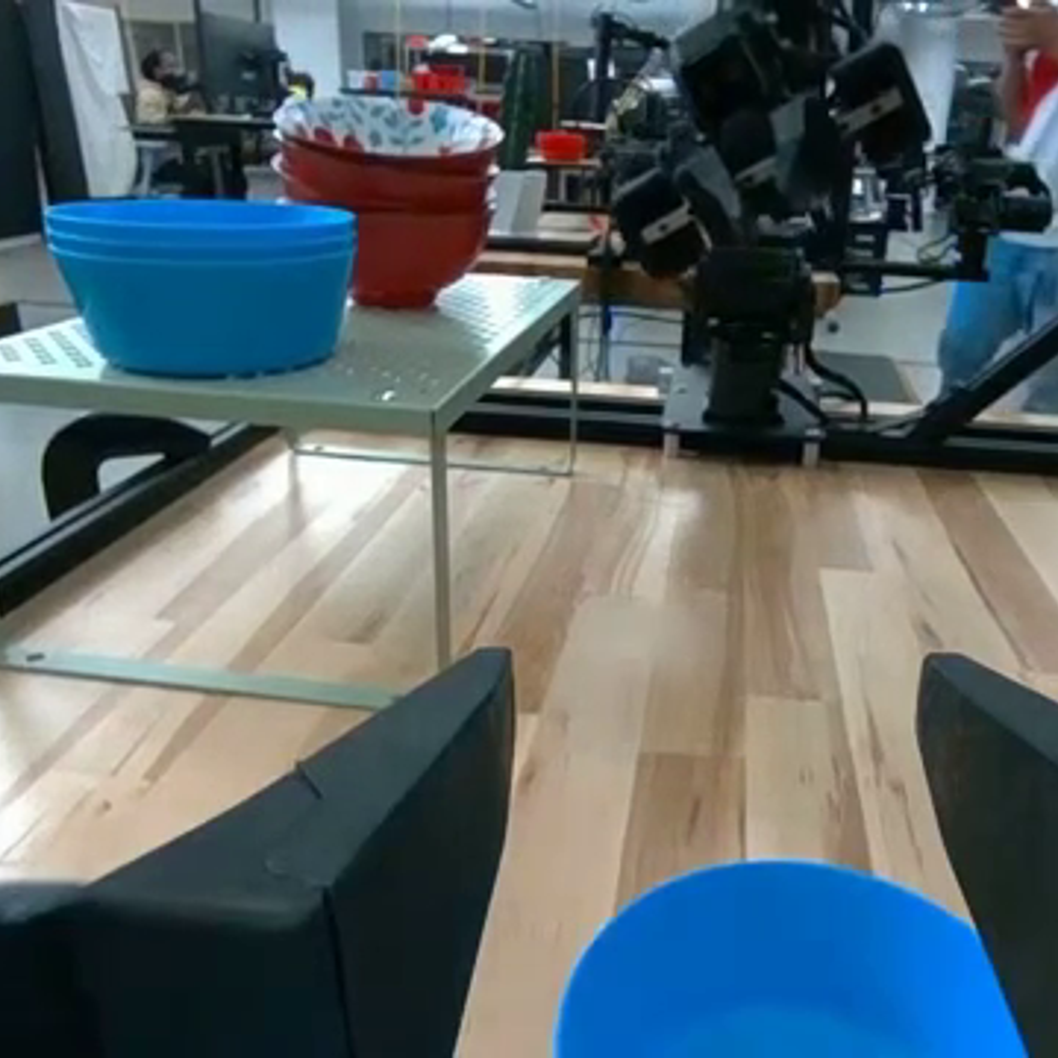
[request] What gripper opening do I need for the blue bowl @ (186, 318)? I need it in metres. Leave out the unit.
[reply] 0.044
